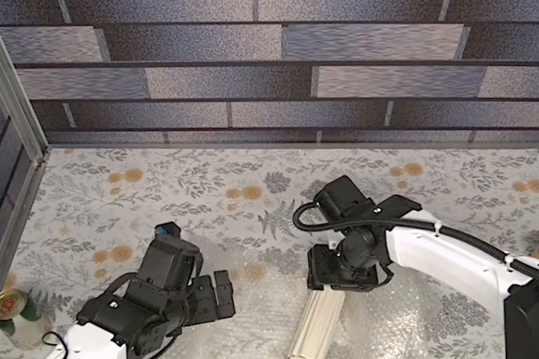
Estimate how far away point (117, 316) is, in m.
0.590
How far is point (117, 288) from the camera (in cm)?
65.1
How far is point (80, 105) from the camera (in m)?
1.191
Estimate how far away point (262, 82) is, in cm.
114.8
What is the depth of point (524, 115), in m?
1.219
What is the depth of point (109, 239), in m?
1.078
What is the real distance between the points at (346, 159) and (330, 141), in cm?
7.4
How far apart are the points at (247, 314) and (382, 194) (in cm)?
39.4
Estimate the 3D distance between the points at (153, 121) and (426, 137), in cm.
63.1
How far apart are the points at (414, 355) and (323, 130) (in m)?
0.568
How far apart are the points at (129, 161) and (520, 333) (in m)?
0.918
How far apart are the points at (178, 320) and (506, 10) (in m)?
0.825
